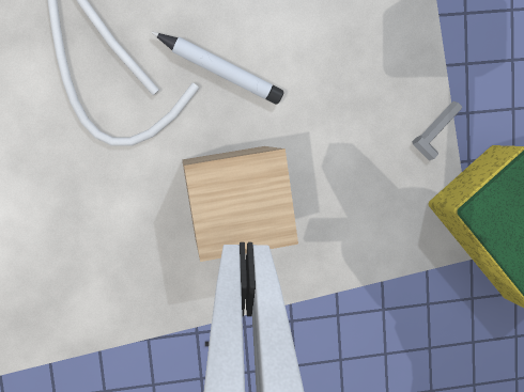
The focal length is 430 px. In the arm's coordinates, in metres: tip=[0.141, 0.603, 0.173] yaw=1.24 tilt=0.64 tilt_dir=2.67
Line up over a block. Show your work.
Block: pixel (240, 200)
Going straight down, the gripper lands at: (214, 206)
Error right in the image ≈ 0.015 m
Error up in the image ≈ 0.004 m
Image right, in the arm's axes = (cos(yaw), sin(yaw)) = (cos(1.24), sin(1.24)) = (0.325, 0.946)
Image up, in the arm's axes = (-sin(yaw), cos(yaw)) = (-0.946, 0.325)
Move = error right × image right + error up × image up = 0.015 × (0.325, 0.946) + 0.004 × (-0.946, 0.325) = (0.001, 0.015) m
New position = tip + move = (0.141, 0.603) + (0.001, 0.015) = (0.142, 0.618) m
Distance to move = √(0.001² + 0.015²) = 0.015 m
Lined up before moving (within 0.02 m)? 0.015 < 0.02, so yes
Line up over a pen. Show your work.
Pen: pixel (221, 67)
Going straight down, the gripper lands at: (214, 206)
Error right in the image ≈ 0.008 m
Error up in the image ≈ 0.085 m
Image right, in the arm's axes = (cos(yaw), sin(yaw)) = (cos(1.24), sin(1.24)) = (0.325, 0.946)
Image up, in the arm's axes = (-sin(yaw), cos(yaw)) = (-0.946, 0.325)
Move = error right × image right + error up × image up = 0.008 × (0.325, 0.946) + 0.085 × (-0.946, 0.325) = (-0.078, 0.035) m
New position = tip + move = (0.141, 0.603) + (-0.078, 0.035) = (0.063, 0.638) m
Distance to move = √((-0.078)² + 0.035²) = 0.085 m
Lined up before moving (within 0.02 m)? 0.085 ≥ 0.02, so no
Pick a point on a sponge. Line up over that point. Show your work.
Sponge: pixel (505, 221)
Going straight down, the gripper lands at: (214, 206)
Error right in the image ≈ 0.190 m
Error up in the image ≈ -0.013 m
Image right, in the arm's axes = (cos(yaw), sin(yaw)) = (cos(1.24), sin(1.24)) = (0.325, 0.946)
Image up, in the arm's axes = (-sin(yaw), cos(yaw)) = (-0.946, 0.325)
Move = error right × image right + error up × image up = 0.190 × (0.325, 0.946) + (-0.013) × (-0.946, 0.325) = (0.074, 0.176) m
New position = tip + move = (0.141, 0.603) + (0.074, 0.176) = (0.215, 0.779) m
Distance to move = √(0.074² + 0.176²) = 0.191 m
Lined up before moving (within 0.02 m)? 0.191 ≥ 0.02, so no
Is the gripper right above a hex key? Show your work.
Hex key: pixel (434, 130)
Going straight down, the gripper lands at: (214, 206)
Error right in the image ≈ 0.159 m
Error up in the image ≈ 0.046 m
Image right, in the arm's axes = (cos(yaw), sin(yaw)) = (cos(1.24), sin(1.24)) = (0.325, 0.946)
Image up, in the arm's axes = (-sin(yaw), cos(yaw)) = (-0.946, 0.325)
Move = error right × image right + error up × image up = 0.159 × (0.325, 0.946) + 0.046 × (-0.946, 0.325) = (0.008, 0.165) m
New position = tip + move = (0.141, 0.603) + (0.008, 0.165) = (0.149, 0.768) m
Distance to move = √(0.008² + 0.165²) = 0.165 m
Lined up (within 0.02 m)? 0.165 ≥ 0.02, so no
